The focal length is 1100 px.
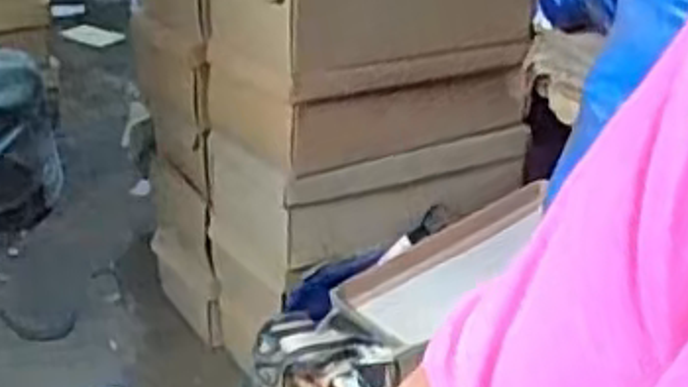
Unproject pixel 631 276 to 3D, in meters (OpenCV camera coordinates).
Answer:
(0.066, 0.019, 0.257)

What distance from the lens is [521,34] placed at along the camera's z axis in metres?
1.23

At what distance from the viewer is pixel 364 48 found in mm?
1101

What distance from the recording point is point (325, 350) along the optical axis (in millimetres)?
1099

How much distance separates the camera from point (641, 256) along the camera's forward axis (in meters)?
0.26

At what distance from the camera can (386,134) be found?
1.15 meters

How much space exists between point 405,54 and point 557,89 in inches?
6.16

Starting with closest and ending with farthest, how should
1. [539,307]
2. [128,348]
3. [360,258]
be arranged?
[539,307]
[360,258]
[128,348]

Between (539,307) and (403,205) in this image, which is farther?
(403,205)

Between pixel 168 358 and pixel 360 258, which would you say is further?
pixel 168 358

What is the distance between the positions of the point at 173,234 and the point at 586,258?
1.14 m

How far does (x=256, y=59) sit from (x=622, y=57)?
358 millimetres

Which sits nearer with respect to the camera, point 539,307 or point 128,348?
point 539,307

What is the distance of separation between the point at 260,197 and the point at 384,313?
17.6 cm

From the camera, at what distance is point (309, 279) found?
1.15m

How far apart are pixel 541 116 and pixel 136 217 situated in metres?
0.77

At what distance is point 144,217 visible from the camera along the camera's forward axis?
5.817 ft

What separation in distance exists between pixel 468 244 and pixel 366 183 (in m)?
0.14

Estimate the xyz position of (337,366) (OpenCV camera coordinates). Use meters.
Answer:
(-0.007, 0.171, 1.088)

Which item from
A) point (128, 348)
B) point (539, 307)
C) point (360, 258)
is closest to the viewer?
point (539, 307)

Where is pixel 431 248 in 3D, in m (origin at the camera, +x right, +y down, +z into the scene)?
(0.094, 0.060, 1.199)

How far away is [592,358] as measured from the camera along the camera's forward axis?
0.27 metres

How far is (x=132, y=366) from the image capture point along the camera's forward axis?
1.40 metres
